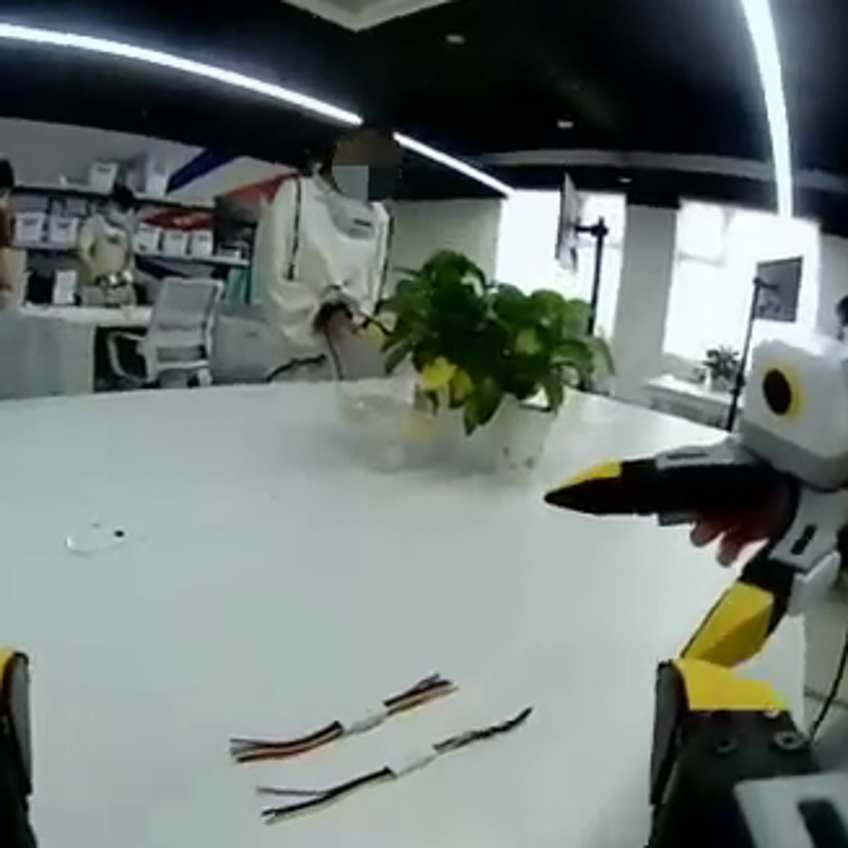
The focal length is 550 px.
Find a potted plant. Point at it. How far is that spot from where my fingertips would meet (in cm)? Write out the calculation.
Where the fingertips would meet: pixel (339, 623), depth ≈ 12.4 cm
Potted plant: pixel (499, 351), depth ≈ 78.3 cm
Ahead = object depth − fingertip depth = 78.3 − 12.4 = 65.9 cm
Right of the fingertips ≈ 22.3 cm
Down from the fingertips ≈ -14.0 cm
Distance = √(ahead² + right² + down²) = √(65.9² + 22.3² + (-14.0)²) = 71.0 cm
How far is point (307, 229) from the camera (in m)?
1.574
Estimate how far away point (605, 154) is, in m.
4.480
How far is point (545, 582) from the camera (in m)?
0.502
